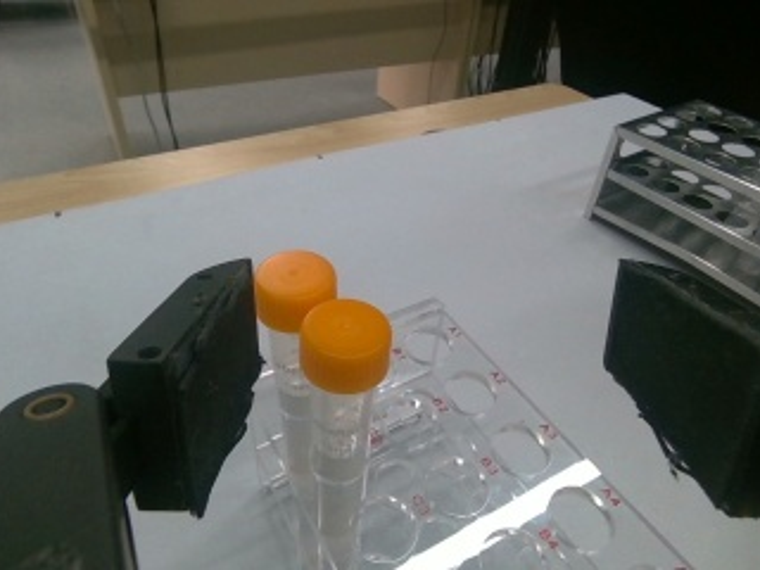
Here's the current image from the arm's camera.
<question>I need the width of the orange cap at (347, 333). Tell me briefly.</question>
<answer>Roughly 2.0 centimetres.</answer>
